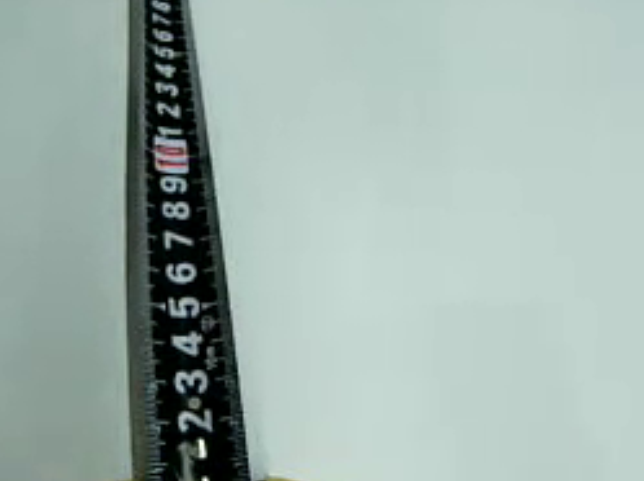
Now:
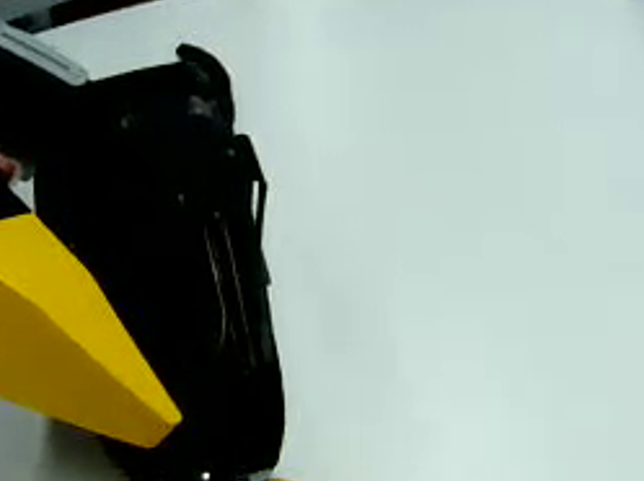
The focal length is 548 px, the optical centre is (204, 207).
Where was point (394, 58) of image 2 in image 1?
out of view
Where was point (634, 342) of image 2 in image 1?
out of view
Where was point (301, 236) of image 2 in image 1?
out of view
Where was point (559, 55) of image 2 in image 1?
out of view
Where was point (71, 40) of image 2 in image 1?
out of view
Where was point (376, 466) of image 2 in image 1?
out of view
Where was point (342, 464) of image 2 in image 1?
out of view
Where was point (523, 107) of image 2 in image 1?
out of view
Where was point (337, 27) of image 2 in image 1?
out of view
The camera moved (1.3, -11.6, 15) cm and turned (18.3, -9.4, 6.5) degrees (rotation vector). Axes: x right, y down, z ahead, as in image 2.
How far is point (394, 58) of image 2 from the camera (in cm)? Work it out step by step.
In image 1: out of view, so can't triangulate
Depth by eye ≈ 31.2 cm
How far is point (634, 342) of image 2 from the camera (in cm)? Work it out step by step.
In image 1: out of view, so can't triangulate
Depth by eye ≈ 13.6 cm
